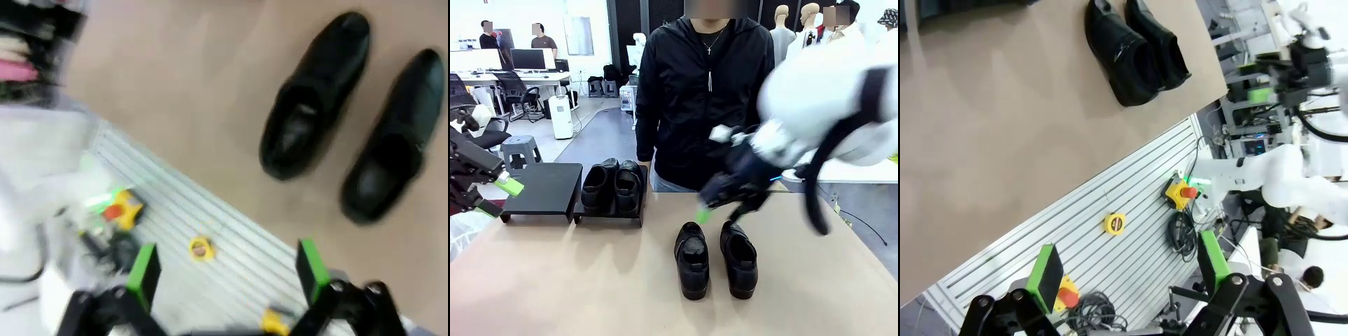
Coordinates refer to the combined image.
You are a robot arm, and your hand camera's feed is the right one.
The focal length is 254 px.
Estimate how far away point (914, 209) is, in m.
0.282
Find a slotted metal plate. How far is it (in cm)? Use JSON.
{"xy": [1131, 204], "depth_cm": 75.4}
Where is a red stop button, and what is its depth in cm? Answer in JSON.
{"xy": [1184, 193], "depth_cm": 79.8}
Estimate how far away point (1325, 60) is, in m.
0.302
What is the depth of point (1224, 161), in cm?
86.3
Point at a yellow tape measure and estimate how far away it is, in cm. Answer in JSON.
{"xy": [1113, 223], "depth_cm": 68.8}
